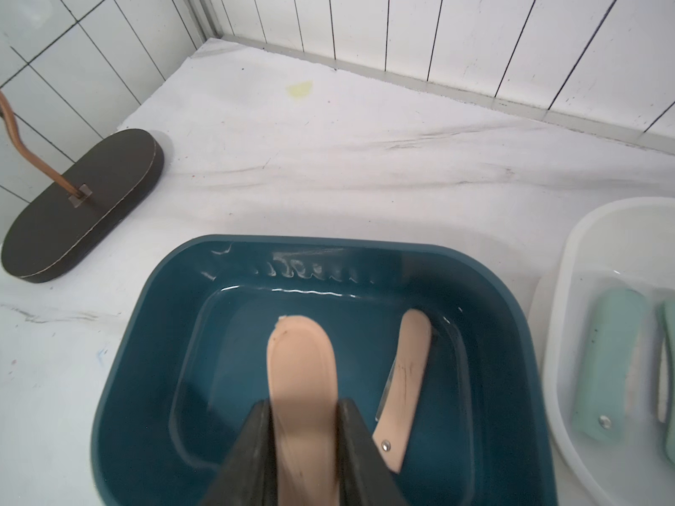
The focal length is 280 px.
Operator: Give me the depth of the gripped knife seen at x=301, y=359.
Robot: about 9.1 centimetres
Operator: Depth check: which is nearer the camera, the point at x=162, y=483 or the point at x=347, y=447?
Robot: the point at x=347, y=447
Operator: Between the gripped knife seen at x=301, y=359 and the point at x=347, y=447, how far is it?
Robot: about 2.7 centimetres
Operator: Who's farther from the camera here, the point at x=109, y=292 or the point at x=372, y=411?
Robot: the point at x=109, y=292
